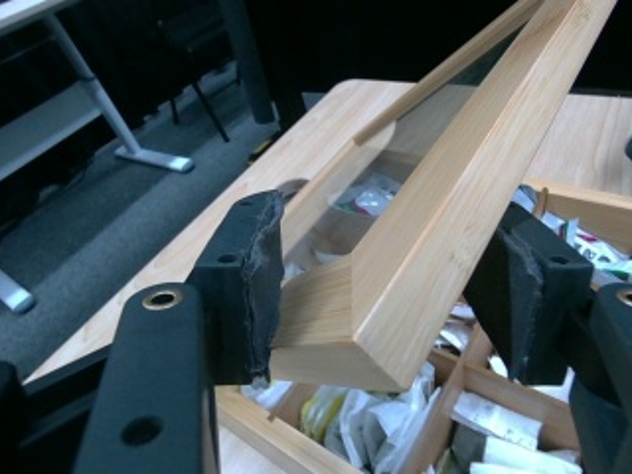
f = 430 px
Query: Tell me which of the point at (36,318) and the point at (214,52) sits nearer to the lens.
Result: the point at (36,318)
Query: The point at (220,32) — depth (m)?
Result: 1.83 meters
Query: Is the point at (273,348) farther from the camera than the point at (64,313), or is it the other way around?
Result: the point at (64,313)
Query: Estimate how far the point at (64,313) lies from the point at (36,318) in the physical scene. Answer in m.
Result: 0.10 meters
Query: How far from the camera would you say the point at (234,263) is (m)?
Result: 0.08 meters
